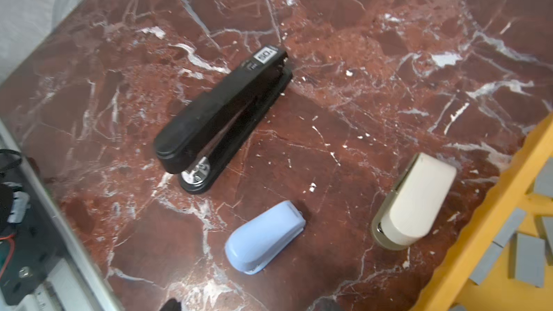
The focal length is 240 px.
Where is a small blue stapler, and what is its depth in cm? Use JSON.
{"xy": [257, 241], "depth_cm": 16.1}
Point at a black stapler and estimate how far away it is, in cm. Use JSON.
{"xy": [199, 141], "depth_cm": 18.6}
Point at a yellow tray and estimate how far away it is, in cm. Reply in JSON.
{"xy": [515, 305], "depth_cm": 14.2}
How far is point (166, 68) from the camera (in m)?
0.30
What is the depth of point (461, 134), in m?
0.18
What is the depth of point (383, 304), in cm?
16.0
